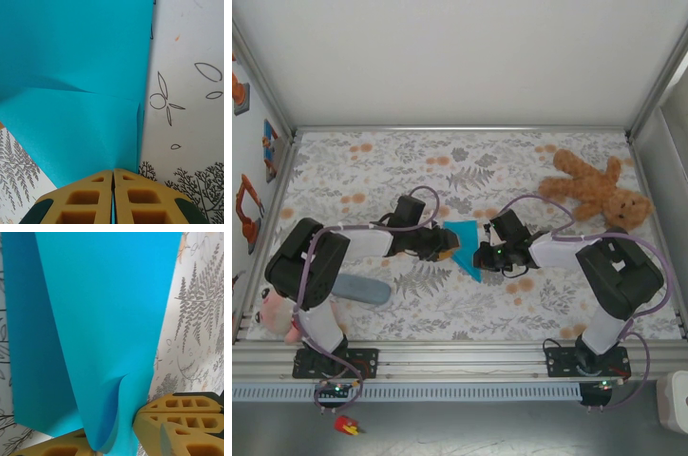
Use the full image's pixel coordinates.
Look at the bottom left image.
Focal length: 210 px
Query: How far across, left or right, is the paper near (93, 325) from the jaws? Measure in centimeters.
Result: The side offset from the fingertips to the paper near (93, 325) works out to 1.7 cm left.
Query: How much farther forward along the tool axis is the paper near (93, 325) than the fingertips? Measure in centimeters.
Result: The approach depth from the fingertips to the paper near (93, 325) is about 1.9 cm.
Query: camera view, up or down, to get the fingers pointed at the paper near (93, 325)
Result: In the camera picture, the jaws need to travel toward the paper near (93, 325) by going up.
